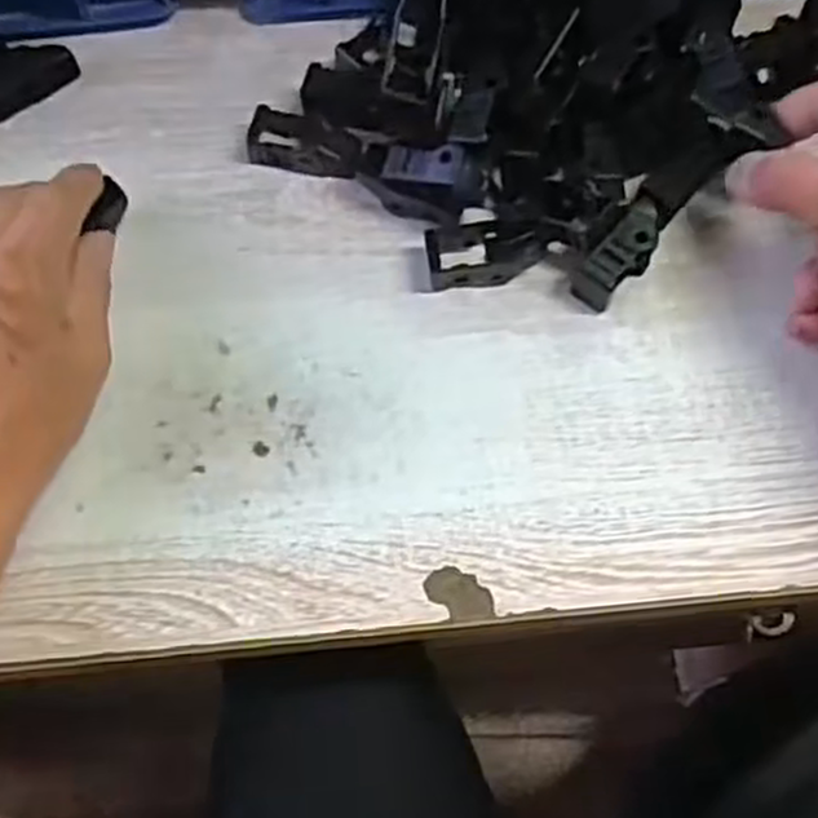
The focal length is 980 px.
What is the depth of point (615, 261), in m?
0.40
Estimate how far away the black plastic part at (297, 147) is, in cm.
43.9
